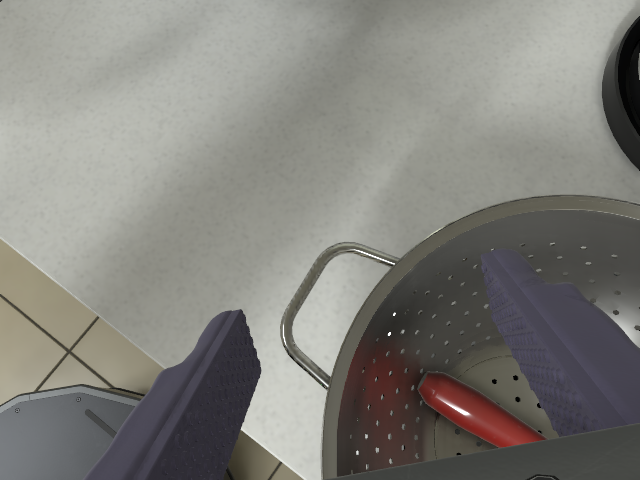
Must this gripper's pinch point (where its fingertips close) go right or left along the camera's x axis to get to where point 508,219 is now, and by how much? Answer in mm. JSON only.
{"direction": "right", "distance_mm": 78}

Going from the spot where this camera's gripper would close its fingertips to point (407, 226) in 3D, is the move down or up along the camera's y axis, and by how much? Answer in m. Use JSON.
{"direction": "up", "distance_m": 0.034}

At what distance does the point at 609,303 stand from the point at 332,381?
182 millimetres

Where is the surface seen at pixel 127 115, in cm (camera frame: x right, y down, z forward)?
(-15.0, -9.7, 43.3)

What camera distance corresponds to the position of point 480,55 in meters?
0.443

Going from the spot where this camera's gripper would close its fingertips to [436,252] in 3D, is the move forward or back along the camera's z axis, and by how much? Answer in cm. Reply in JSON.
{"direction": "forward", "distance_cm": 9.0}

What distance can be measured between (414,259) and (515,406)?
0.142 m

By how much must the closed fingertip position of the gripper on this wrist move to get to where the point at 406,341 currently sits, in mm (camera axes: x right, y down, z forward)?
(35, 34, 138)

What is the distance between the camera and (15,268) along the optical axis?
134.8 centimetres

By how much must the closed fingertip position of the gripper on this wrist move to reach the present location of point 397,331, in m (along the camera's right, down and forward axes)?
(0.028, 0.026, 0.127)

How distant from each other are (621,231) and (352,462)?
17.9 centimetres

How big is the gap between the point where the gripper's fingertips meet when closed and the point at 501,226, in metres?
0.128

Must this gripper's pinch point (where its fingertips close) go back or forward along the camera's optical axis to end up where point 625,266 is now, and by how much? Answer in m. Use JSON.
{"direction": "forward", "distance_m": 0.121}

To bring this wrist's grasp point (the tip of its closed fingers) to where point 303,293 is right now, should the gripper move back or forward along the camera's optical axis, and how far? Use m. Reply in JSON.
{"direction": "forward", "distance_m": 0.078}

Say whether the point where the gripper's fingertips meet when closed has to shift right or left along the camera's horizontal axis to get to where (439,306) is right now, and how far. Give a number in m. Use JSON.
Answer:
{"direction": "right", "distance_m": 0.055}

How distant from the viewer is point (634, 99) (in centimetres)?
40.3

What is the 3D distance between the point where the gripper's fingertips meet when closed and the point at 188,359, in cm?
6.0

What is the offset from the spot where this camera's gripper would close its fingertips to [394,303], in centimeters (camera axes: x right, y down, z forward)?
(2.3, 0.8, 9.9)

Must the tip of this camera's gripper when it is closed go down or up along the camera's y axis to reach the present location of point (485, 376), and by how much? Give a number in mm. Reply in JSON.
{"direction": "down", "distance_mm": 61}

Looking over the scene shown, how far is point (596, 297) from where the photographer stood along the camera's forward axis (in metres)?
0.326
